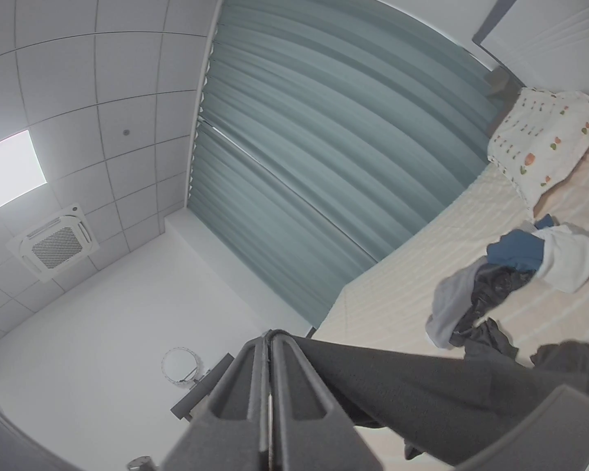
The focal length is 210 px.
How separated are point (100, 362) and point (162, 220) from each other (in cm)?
231.5

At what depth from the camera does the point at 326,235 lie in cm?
213.0

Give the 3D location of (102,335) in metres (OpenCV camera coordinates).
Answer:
(-2.528, 1.396, 1.985)

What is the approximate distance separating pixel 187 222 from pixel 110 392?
2754mm

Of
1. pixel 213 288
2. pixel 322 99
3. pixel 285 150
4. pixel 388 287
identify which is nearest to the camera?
pixel 388 287

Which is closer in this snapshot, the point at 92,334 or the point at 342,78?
the point at 342,78

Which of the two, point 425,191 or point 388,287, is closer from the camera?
point 388,287

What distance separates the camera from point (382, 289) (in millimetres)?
1213

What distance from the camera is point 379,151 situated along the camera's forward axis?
148.4 cm

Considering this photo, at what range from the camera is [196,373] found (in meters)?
2.332

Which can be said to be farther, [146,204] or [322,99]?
[146,204]

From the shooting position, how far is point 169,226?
3066mm

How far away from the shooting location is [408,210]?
1.584 meters

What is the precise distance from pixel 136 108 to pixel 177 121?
0.562m

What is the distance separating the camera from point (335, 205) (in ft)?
6.261

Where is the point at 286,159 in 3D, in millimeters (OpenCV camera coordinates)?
(-67, -715, 1928)

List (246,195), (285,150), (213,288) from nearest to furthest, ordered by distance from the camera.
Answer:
(285,150) → (246,195) → (213,288)

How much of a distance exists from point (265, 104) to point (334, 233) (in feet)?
4.527

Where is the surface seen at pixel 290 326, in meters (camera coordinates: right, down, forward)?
(-0.043, 1.315, 2.951)

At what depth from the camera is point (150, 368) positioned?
2.095 meters

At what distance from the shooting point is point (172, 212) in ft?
10.175

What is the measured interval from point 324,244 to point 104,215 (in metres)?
2.620

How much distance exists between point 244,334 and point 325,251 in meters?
1.792
